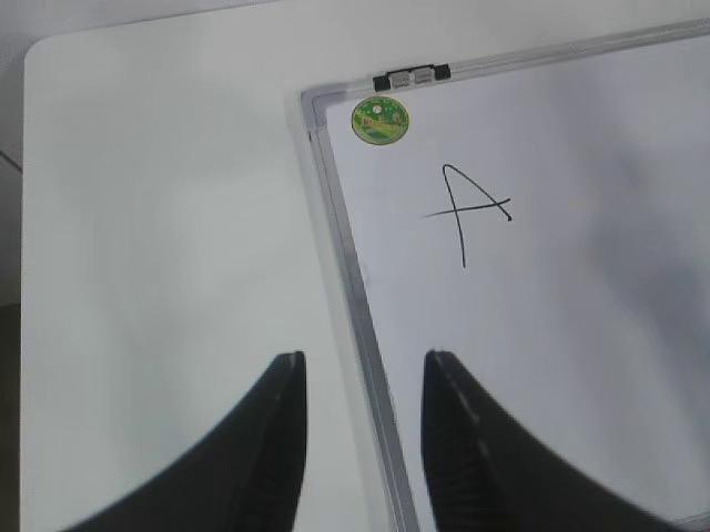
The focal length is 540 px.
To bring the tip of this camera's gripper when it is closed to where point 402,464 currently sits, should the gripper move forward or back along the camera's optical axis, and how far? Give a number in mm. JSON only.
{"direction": "forward", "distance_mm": 317}

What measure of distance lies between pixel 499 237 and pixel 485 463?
44.1 centimetres

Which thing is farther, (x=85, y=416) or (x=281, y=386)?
(x=85, y=416)

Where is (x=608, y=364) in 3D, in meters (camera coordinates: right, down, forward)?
(0.212, 0.098, 0.461)

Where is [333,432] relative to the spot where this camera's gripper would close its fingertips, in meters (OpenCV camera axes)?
(-0.020, 0.121, 0.329)

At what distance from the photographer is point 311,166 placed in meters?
0.53

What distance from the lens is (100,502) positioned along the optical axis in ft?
1.44

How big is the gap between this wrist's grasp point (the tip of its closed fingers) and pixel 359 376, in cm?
35.2

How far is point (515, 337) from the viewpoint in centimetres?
47.0

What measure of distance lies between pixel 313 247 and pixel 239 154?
12.3 cm

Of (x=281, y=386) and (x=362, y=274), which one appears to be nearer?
(x=281, y=386)

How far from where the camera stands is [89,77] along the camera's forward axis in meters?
0.57

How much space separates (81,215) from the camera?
0.52 metres

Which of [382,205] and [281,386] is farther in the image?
[382,205]

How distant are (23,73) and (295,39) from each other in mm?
304

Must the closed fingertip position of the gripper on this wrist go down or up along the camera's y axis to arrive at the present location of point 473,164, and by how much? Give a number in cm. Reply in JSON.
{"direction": "up", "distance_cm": 11.2}

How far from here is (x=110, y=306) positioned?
0.49 m

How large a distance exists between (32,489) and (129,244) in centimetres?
21.4

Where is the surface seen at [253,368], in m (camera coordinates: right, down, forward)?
(-0.087, 0.104, 0.469)

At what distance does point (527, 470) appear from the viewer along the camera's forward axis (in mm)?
74

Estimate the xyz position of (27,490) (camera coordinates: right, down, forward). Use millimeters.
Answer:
(-264, 196, 442)

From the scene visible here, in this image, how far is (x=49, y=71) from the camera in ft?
1.88

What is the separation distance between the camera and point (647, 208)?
505mm

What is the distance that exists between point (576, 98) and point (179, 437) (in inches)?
19.03

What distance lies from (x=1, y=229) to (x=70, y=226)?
0.45m
